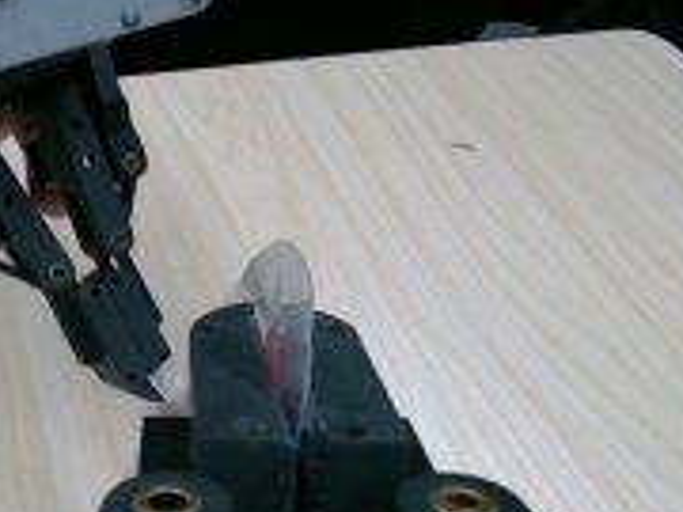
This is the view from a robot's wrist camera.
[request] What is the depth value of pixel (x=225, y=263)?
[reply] about 412 mm
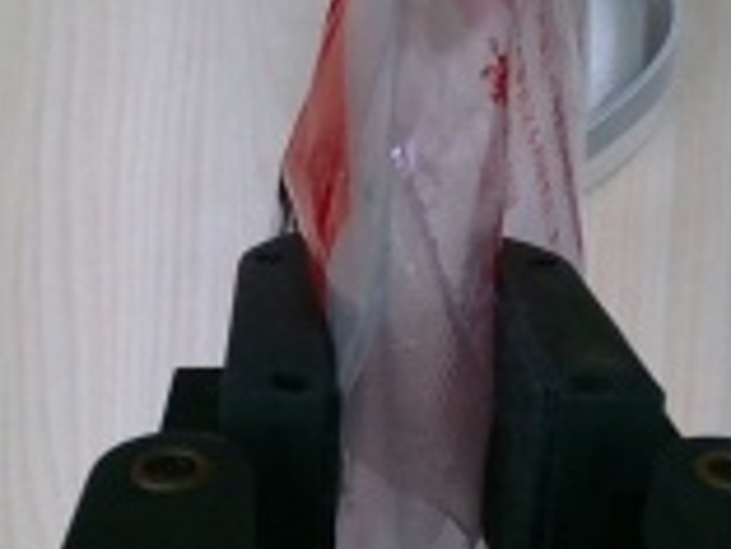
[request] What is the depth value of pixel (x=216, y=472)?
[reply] about 77 mm
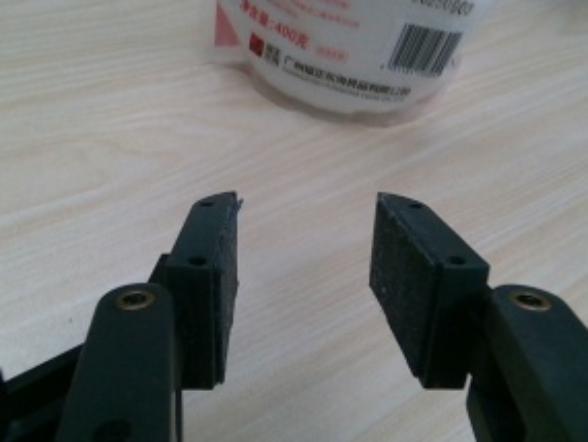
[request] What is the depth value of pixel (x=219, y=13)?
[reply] about 212 mm
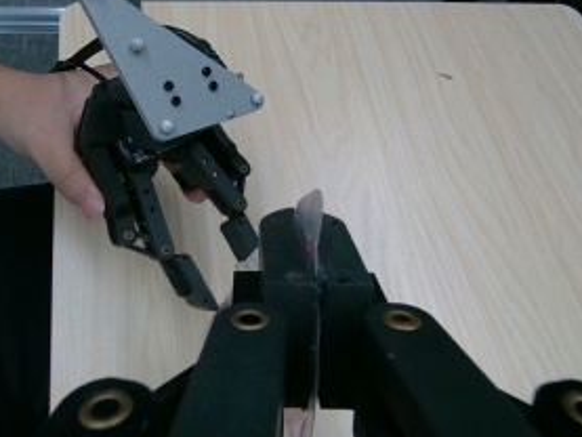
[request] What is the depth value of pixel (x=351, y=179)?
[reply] about 404 mm
